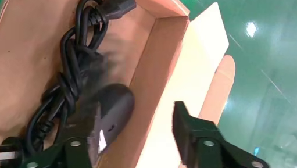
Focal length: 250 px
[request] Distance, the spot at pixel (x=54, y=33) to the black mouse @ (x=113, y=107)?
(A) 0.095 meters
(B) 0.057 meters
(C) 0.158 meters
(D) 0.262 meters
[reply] A
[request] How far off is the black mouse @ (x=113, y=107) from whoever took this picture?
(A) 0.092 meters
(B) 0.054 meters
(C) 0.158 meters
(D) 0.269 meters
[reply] D
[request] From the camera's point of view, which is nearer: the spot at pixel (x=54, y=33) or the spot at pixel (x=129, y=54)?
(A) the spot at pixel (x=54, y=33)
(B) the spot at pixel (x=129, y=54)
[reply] A
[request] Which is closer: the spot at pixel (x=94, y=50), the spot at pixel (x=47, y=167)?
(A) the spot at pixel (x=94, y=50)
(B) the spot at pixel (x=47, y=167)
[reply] B
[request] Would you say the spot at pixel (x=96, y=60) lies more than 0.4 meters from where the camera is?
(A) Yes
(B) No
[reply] B
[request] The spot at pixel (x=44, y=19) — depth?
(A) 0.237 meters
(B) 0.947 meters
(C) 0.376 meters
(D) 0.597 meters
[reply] A
